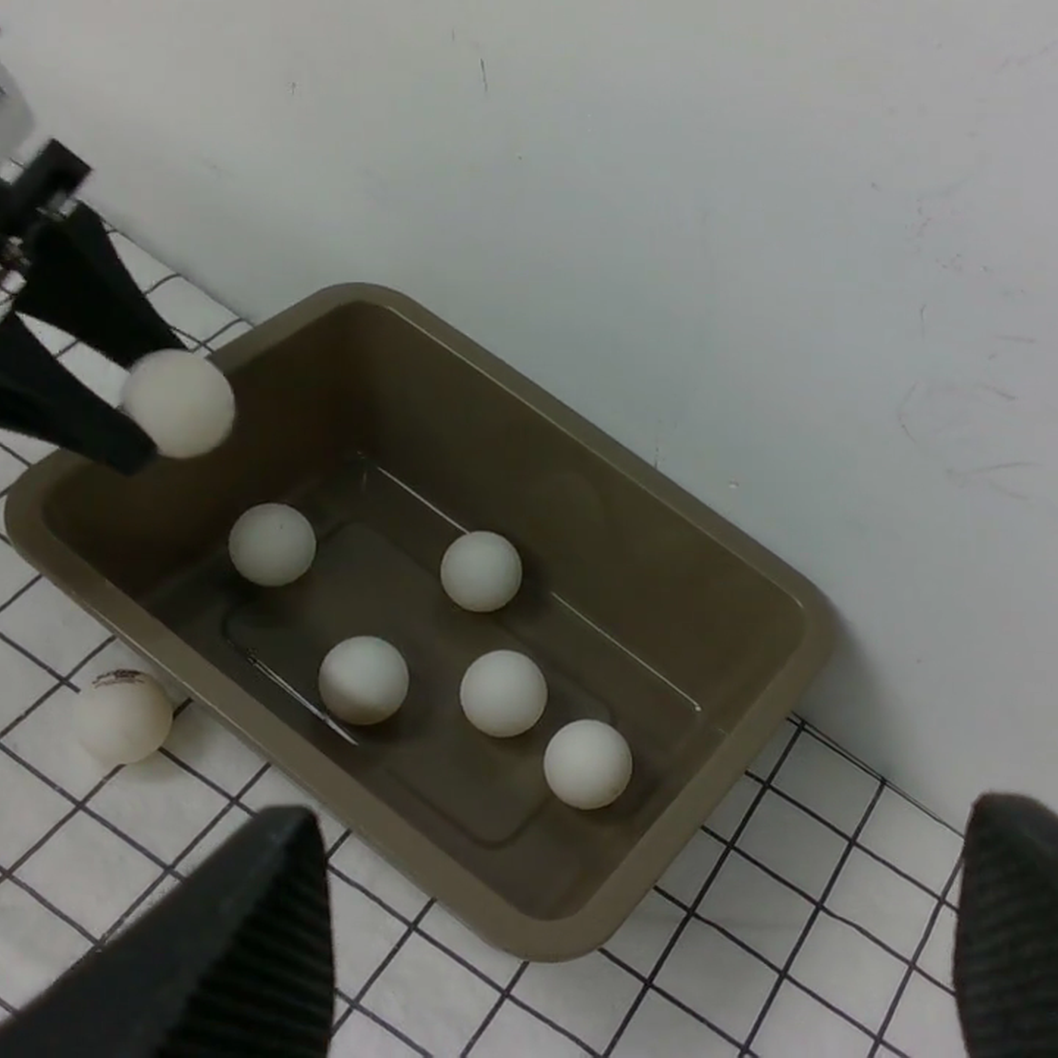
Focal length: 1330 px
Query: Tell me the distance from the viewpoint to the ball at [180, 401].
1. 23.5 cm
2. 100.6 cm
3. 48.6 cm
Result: 3
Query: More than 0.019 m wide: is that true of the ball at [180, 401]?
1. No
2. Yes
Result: 2
